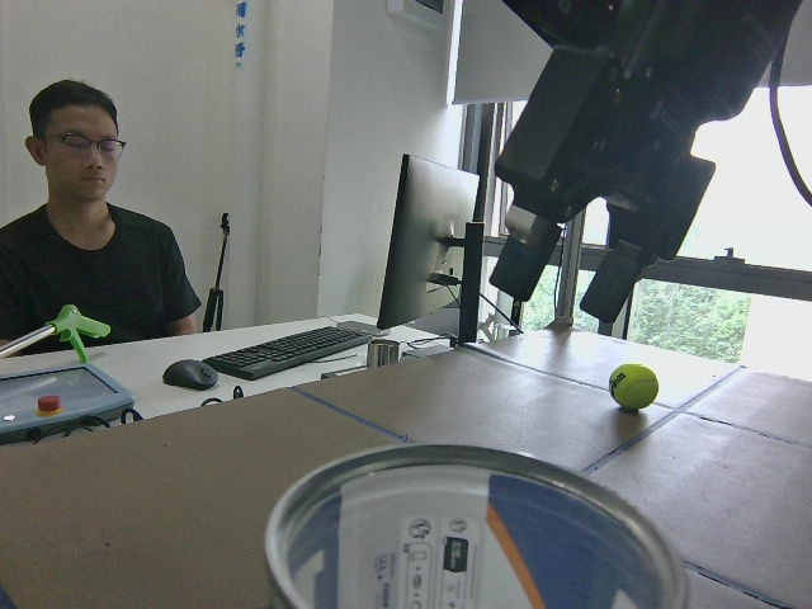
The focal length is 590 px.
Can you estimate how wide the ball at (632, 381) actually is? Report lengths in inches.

2.5in.

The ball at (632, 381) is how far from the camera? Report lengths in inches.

32.4in.

